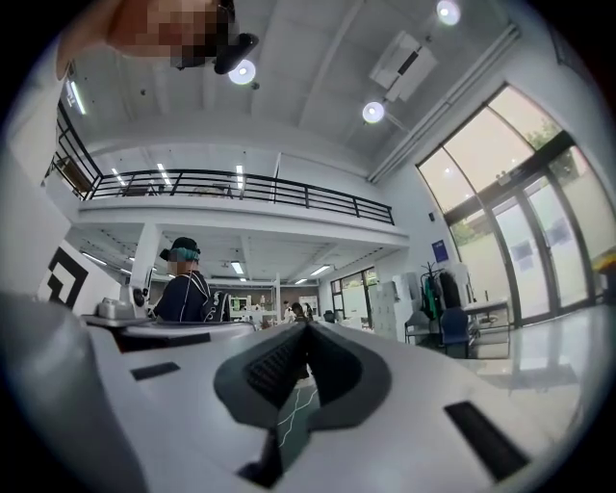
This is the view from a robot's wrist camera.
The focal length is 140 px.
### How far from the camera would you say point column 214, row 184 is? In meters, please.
About 2.549 meters.

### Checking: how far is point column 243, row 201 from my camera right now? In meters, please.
It's about 2.232 meters away.

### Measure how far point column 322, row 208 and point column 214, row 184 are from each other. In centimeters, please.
My estimate is 240.4 centimeters.

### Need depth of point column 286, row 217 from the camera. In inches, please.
The camera is 97.1 inches from point column 286, row 217.

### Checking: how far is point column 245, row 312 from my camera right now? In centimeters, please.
The depth is 181.0 centimeters.

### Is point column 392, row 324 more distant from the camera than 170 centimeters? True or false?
True

